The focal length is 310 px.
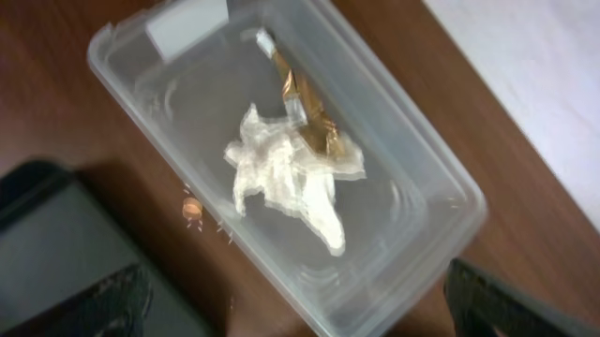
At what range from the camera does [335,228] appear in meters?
0.33

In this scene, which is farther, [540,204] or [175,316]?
[540,204]

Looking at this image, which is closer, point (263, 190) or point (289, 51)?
point (263, 190)

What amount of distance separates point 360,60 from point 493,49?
0.18 metres

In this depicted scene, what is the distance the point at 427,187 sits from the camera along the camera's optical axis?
37.0cm

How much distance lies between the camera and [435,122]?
396 mm

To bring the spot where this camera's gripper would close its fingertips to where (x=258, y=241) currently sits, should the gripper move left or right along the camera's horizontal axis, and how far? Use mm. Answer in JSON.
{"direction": "left", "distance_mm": 47}

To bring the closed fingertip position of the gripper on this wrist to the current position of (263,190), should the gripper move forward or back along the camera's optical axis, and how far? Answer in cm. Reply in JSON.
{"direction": "forward", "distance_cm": 24.2}

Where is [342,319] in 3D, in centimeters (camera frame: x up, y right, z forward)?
(-17.1, 4.7, 34.5)

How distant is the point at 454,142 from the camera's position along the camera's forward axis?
0.40 meters

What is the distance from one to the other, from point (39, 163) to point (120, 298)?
11.24 inches

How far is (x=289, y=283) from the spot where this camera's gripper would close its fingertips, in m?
0.26

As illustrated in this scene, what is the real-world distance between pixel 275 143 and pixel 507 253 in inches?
13.22

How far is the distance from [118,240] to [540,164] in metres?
0.54

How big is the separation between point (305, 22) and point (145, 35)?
6.78 inches

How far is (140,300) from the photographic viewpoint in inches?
3.48

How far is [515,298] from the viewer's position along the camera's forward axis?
6.7cm

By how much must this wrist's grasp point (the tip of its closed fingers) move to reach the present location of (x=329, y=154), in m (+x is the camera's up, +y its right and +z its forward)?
(0.049, 0.031, 0.226)

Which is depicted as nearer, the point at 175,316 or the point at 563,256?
the point at 175,316

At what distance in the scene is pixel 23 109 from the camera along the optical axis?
1.019 feet

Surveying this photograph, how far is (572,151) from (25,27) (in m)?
0.65

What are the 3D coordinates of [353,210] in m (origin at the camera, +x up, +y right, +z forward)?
(-0.048, 0.062, 0.359)

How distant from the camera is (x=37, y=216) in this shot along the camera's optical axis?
0.30 metres

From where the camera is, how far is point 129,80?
0.30 metres

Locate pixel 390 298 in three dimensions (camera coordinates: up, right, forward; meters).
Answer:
(-0.108, 0.075, 0.254)
